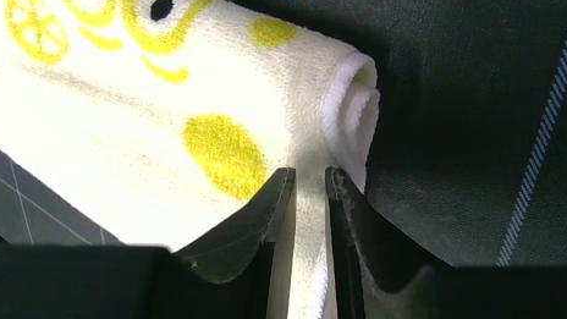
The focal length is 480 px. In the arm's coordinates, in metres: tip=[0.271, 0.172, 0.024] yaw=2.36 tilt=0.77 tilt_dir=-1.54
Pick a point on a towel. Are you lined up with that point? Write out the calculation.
Towel: pixel (148, 97)
Spot straight below the gripper: (308, 181)
Offset right in the picture ~ -0.069 m
Offset up in the picture ~ 0.016 m
Picture right, in the arm's axes = (cos(yaw), sin(yaw)) = (cos(2.36), sin(2.36)) = (-0.710, 0.704)
Picture up, in the arm's axes = (-sin(yaw), cos(yaw)) = (-0.704, -0.710)
Move = offset right * picture right + offset up * picture up = -0.069 * (-0.710, 0.704) + 0.016 * (-0.704, -0.710) = (0.038, -0.060) m
New position = tip + move = (0.271, 0.172) + (0.038, -0.060) = (0.309, 0.112) m
Length of the move = sqrt(0.038**2 + (-0.060)**2) = 0.071 m
Lined up (within 0.02 m)? 0.071 >= 0.02, so no
